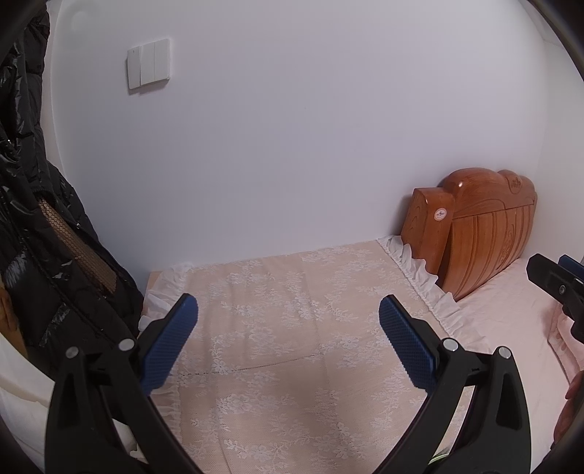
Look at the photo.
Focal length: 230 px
Compute the depth of point (197, 284) in camera coordinates. I need it in millimeters. Number only. 510
Range to point (223, 404) in millimeters? Number only. 287
Along the viewing direction, how far away is point (422, 225) in millimeters? Number only. 538
Compute the norm of the vector from point (288, 126) to point (223, 404). I need it in millimeters. Number only. 528
